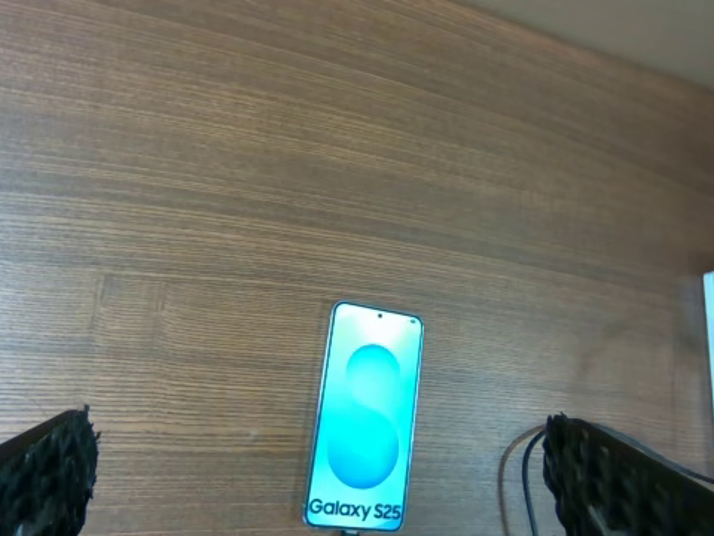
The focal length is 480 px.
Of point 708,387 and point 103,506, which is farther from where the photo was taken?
point 708,387

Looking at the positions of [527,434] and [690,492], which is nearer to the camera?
[690,492]

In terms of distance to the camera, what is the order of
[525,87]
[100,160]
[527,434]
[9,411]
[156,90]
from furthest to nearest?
[525,87] → [527,434] → [156,90] → [100,160] → [9,411]

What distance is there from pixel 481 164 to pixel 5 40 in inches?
14.15

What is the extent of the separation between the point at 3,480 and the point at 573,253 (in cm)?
44.4

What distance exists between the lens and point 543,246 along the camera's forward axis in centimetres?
42.5

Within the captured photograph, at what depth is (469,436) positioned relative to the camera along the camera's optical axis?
0.363m

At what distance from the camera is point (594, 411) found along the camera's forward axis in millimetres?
410

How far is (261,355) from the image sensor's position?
318 mm

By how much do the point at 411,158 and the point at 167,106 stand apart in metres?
0.189

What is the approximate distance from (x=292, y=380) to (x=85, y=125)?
21.6 cm

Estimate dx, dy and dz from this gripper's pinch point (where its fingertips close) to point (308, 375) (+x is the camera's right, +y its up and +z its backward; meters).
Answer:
(-0.027, -0.039, -0.232)

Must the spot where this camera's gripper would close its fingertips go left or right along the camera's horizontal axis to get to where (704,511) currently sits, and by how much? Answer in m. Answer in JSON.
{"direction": "right", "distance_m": 0.051}

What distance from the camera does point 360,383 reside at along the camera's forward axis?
331 mm

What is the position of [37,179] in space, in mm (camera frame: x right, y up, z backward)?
(-199, 55, -288)

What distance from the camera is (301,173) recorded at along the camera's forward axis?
35.5 cm

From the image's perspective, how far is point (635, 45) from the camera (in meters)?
0.500

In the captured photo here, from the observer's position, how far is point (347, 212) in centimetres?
36.2

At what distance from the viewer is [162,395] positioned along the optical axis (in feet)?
0.953

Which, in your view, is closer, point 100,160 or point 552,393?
point 100,160

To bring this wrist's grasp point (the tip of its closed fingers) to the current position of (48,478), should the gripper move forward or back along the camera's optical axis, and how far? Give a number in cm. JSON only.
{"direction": "back", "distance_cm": 1.8}

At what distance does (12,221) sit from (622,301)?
0.481 m

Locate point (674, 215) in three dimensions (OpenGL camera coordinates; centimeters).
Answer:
(31.6, 5.3, -49.5)

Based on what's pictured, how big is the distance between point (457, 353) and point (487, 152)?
176mm

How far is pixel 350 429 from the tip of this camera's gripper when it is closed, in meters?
0.239

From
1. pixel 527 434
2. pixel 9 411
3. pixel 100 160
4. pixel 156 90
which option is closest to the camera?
pixel 9 411

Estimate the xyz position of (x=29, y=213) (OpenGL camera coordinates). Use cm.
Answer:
(-20.1, 3.3, -28.2)
